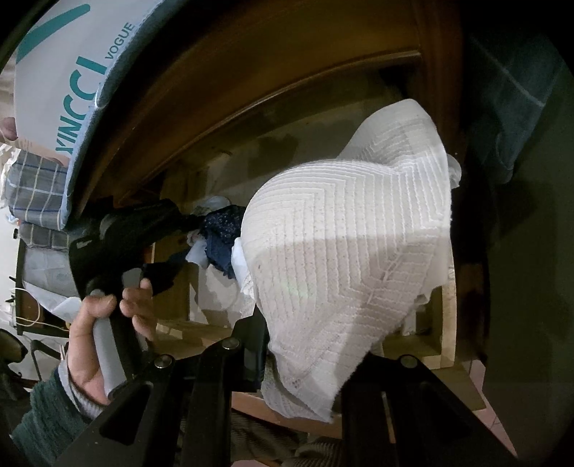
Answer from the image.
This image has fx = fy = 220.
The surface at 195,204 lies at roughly 14.6 inches from the camera.
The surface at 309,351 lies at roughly 2.7 inches from the camera.
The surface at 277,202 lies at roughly 3.3 inches from the camera.
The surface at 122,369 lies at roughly 3.9 inches from the camera.
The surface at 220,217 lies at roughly 9.6 inches from the camera.
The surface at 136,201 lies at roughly 11.5 inches from the camera.
